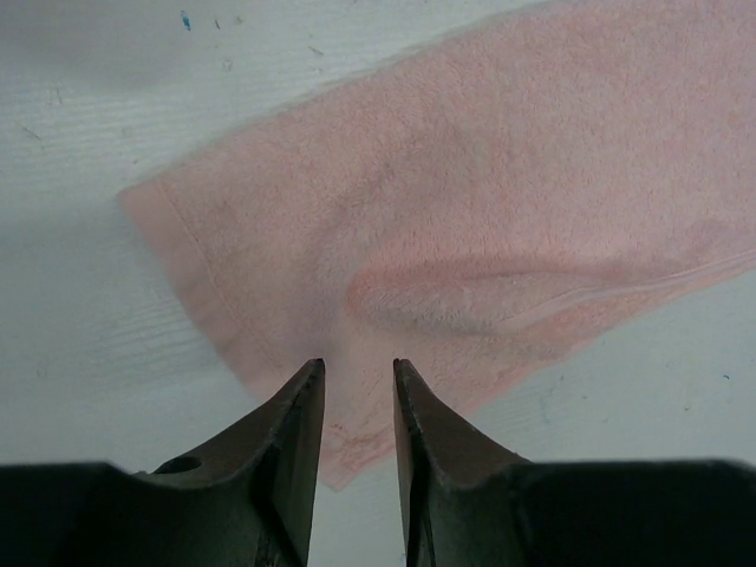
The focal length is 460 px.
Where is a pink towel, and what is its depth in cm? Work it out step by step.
Pixel: (463, 213)
Edges: (414, 57), (572, 352)
Apparent span = √((572 − 414)² + (352 − 57)²) = 335 px
Real span ≈ 16.5 cm
Depth = focal length × real span / apparent span = 460 × 16.5 / 335 = 22.7 cm
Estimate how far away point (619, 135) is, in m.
0.219
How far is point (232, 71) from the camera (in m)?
0.173
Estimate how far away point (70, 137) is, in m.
0.166
